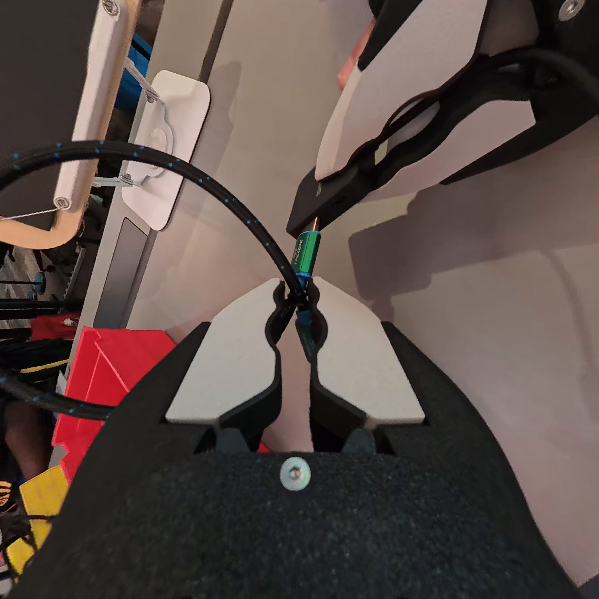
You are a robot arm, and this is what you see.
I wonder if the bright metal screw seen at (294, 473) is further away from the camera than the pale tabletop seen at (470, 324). no
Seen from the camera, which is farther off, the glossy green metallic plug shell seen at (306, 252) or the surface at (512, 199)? the surface at (512, 199)
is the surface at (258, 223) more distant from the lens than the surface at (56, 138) no
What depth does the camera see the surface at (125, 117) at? 181.7 cm
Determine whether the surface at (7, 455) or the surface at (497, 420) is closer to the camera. the surface at (497, 420)
